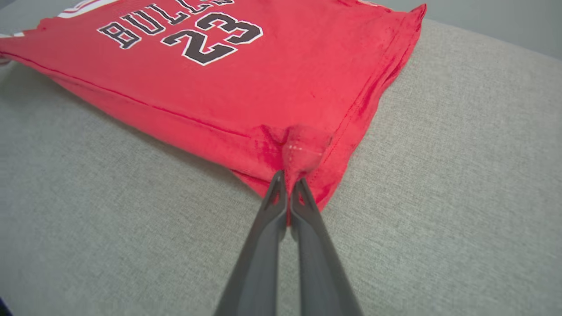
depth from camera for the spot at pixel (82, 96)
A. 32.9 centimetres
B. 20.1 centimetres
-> B
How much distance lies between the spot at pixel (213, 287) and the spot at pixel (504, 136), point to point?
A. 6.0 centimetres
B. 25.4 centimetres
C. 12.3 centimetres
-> B
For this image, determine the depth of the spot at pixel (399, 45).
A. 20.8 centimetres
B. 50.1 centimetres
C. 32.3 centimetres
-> A
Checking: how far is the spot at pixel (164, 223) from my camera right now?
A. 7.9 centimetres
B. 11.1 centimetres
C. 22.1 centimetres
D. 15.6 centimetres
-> D
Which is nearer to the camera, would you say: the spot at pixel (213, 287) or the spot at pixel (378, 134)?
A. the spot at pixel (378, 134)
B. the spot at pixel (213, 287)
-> B
